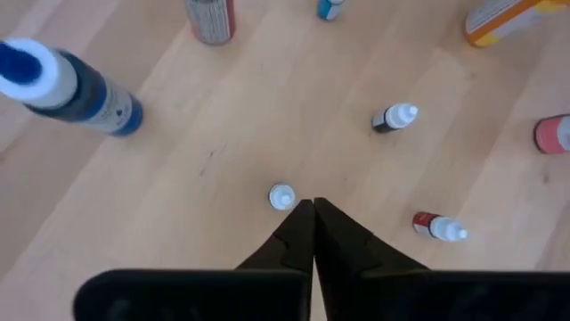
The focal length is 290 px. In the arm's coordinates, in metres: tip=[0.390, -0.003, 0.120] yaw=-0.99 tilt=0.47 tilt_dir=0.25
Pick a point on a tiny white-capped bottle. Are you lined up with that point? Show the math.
Tiny white-capped bottle: pixel (281, 193)
Spot straight below the gripper: (281, 204)
Gap right in the image ~ 0.000 m
Gap up in the image ~ 0.008 m
Image right, in the arm's axes = (cos(yaw), sin(yaw)) = (cos(-0.99), sin(-0.99)) = (0.549, -0.836)
Image up, in the arm's axes = (-sin(yaw), cos(yaw)) = (0.836, 0.549)
Move = gap right * image right + gap up * image up = 0.000 * (0.549, -0.836) + 0.008 * (0.836, 0.549) = (0.007, 0.004) m
Goal = tip + move = (0.390, -0.003) + (0.007, 0.004) = (0.397, 0.001) m
Length of the move = sqrt(0.007**2 + 0.004**2) = 0.008 m
Lined up (within 0.02 m)? 0.008 < 0.02, so yes
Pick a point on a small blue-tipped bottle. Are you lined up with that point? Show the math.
Small blue-tipped bottle: pixel (48, 80)
Spot straight below the gripper: (281, 204)
Gap right in the image ~ -0.112 m
Gap up in the image ~ 0.057 m
Image right, in the arm's axes = (cos(yaw), sin(yaw)) = (cos(-0.99), sin(-0.99)) = (0.549, -0.836)
Image up, in the arm's axes = (-sin(yaw), cos(yaw)) = (0.836, 0.549)
Move = gap right * image right + gap up * image up = -0.112 * (0.549, -0.836) + 0.057 * (0.836, 0.549) = (-0.014, 0.125) m
Goal = tip + move = (0.390, -0.003) + (-0.014, 0.125) = (0.376, 0.122) m
Length of the move = sqrt((-0.014)**2 + 0.125**2) = 0.126 m
Lined up (within 0.02 m)? 0.126 >= 0.02, so no
